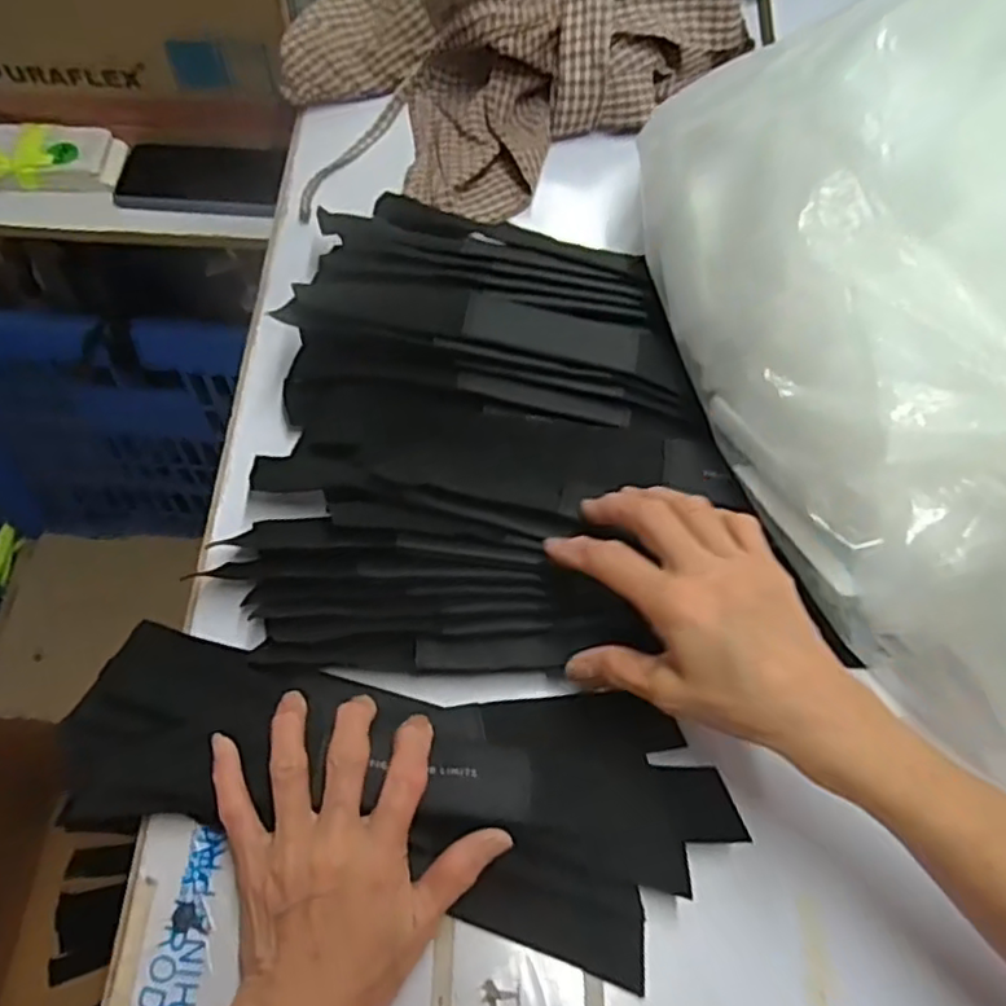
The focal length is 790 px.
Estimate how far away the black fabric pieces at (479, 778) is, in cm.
40.4
